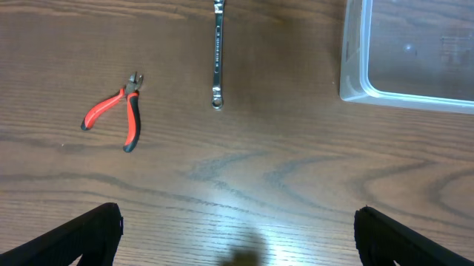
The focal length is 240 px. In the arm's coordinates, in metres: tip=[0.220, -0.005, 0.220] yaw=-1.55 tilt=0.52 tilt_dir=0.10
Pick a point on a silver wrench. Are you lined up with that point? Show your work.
Silver wrench: at (218, 100)
Spot straight below the gripper: (245, 168)
Offset right in the picture: about -0.039 m
Offset up in the picture: about 0.092 m
Picture right, in the arm's axes = (cos(yaw), sin(yaw)) = (cos(-1.55), sin(-1.55)) = (0.021, -1.000)
Picture up, in the arm's axes = (-sin(yaw), cos(yaw)) = (1.000, 0.021)
Move = offset right * picture right + offset up * picture up = -0.039 * (0.021, -1.000) + 0.092 * (1.000, 0.021) = (0.091, 0.041) m
Target = tip + move = (0.220, -0.005) + (0.091, 0.041) = (0.311, 0.036) m
Distance to move = sqrt(0.091^2 + 0.041^2) = 0.100 m
Lined up (within 0.02 m)? 0.100 >= 0.02, so no
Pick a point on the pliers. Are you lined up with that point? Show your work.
Pliers: at (129, 91)
Spot straight below the gripper: (245, 168)
Offset right in the picture: about -0.165 m
Offset up in the picture: about 0.104 m
Picture right, in the arm's axes = (cos(yaw), sin(yaw)) = (cos(-1.55), sin(-1.55)) = (0.021, -1.000)
Picture up, in the arm's axes = (-sin(yaw), cos(yaw)) = (1.000, 0.021)
Move = offset right * picture right + offset up * picture up = -0.165 * (0.021, -1.000) + 0.104 * (1.000, 0.021) = (0.101, 0.167) m
Target = tip + move = (0.220, -0.005) + (0.101, 0.167) = (0.321, 0.162) m
Distance to move = sqrt(0.101^2 + 0.167^2) = 0.195 m
Lined up (within 0.02 m)? 0.195 >= 0.02, so no
